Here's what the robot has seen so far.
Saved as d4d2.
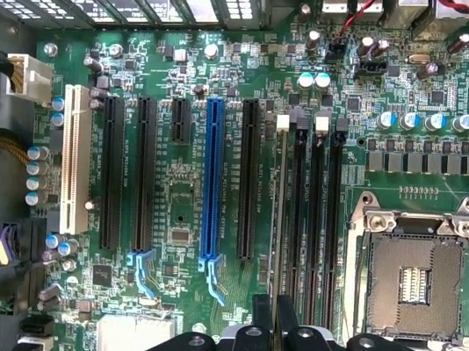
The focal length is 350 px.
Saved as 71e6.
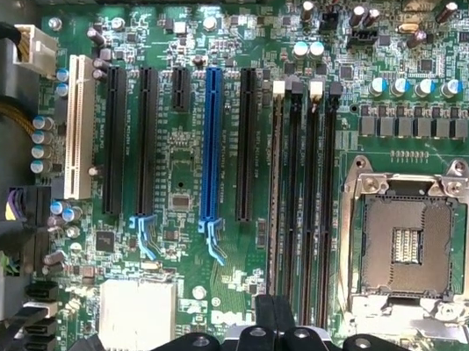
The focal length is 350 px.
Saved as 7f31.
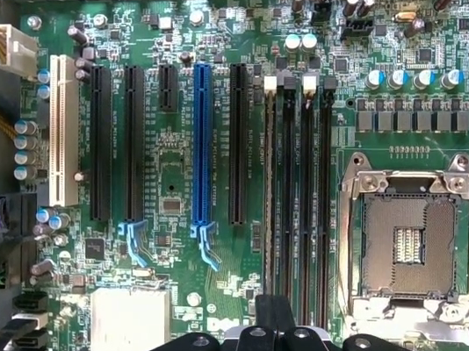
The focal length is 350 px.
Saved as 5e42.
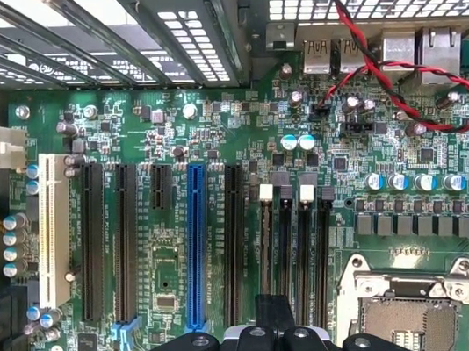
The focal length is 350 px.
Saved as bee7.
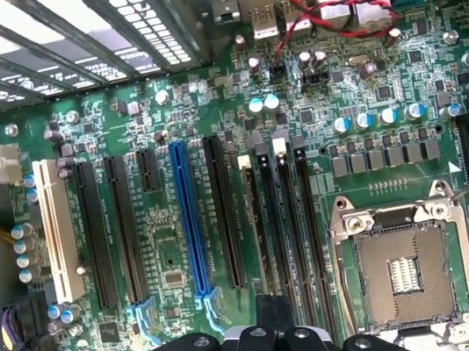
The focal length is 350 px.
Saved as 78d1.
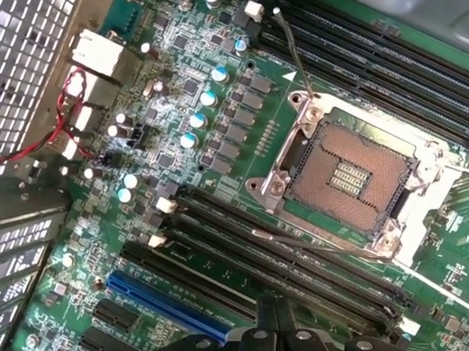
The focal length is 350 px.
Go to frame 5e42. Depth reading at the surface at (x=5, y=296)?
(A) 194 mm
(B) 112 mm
(A) 194 mm
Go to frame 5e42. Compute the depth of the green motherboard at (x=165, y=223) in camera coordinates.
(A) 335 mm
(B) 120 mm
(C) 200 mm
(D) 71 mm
(C) 200 mm
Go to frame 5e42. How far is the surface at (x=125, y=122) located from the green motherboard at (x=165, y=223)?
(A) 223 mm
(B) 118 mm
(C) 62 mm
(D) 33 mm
(C) 62 mm
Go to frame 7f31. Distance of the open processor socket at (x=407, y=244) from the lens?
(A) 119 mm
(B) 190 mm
(B) 190 mm
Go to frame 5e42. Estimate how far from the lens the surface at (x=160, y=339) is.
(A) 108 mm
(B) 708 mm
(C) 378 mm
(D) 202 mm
(D) 202 mm
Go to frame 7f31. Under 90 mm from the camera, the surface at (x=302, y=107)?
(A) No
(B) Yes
(A) No
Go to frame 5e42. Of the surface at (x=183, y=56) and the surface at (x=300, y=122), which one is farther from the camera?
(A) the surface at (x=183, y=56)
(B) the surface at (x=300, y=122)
(B) the surface at (x=300, y=122)
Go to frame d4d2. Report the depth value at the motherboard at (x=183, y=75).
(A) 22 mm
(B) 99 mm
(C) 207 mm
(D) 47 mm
(C) 207 mm
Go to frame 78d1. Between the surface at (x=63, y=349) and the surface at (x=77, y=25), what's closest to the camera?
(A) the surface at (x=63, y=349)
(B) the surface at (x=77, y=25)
(B) the surface at (x=77, y=25)
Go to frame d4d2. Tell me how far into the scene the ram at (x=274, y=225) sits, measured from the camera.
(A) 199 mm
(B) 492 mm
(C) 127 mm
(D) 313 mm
(A) 199 mm
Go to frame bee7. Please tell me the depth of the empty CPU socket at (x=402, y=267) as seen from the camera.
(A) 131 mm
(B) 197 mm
(B) 197 mm
